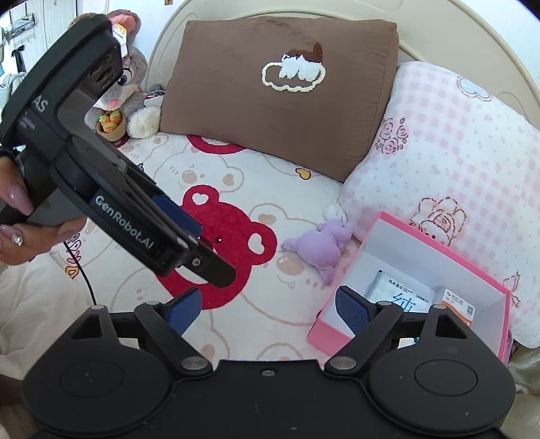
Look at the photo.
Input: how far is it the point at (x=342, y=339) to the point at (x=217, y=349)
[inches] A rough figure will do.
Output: 7 in
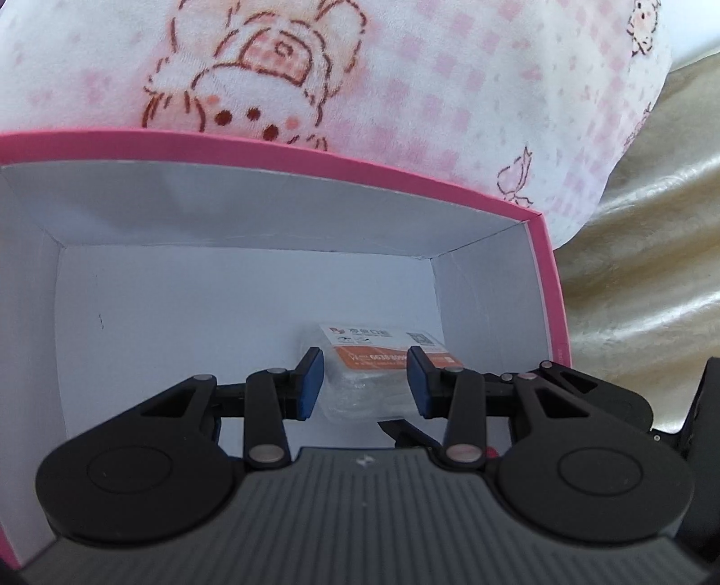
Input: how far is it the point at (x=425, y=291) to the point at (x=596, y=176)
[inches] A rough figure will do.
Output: 10 in
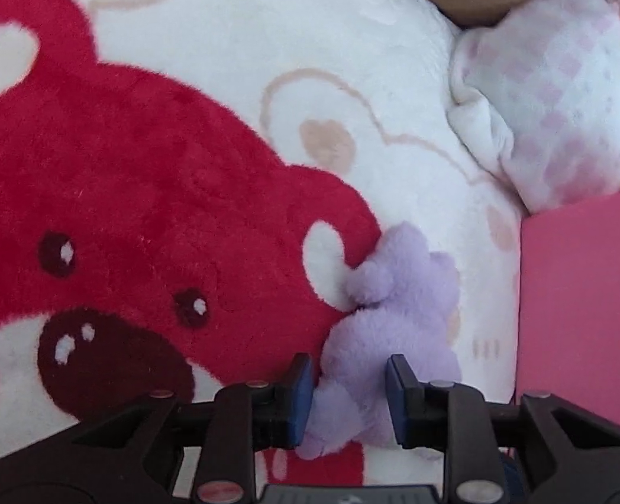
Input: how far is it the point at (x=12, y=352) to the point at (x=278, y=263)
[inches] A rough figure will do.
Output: 4 in
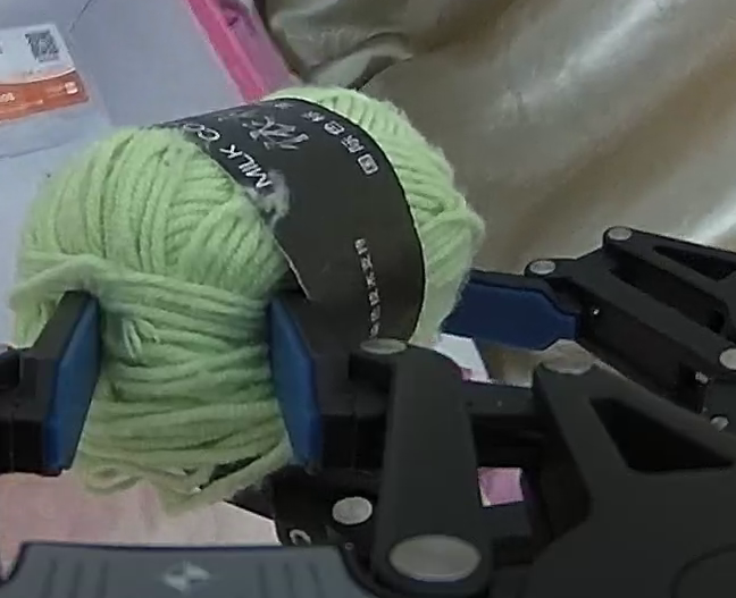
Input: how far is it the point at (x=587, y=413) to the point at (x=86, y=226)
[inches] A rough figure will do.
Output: 4 in
